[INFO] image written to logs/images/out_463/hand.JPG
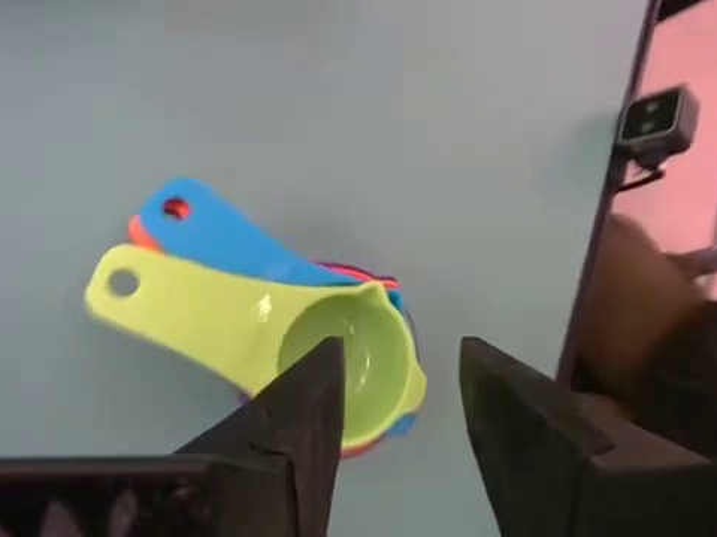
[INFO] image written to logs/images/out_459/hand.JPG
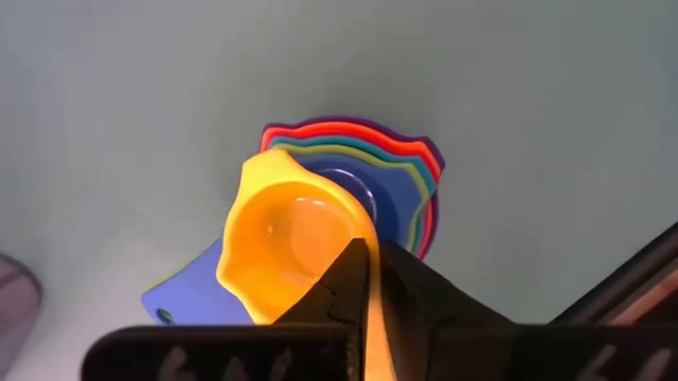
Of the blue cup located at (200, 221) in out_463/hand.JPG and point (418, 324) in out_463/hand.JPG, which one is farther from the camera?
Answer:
point (418, 324) in out_463/hand.JPG
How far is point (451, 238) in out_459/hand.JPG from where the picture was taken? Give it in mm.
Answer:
204
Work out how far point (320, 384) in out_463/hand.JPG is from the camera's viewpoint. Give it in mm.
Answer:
80
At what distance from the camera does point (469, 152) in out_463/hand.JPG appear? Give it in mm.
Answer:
325
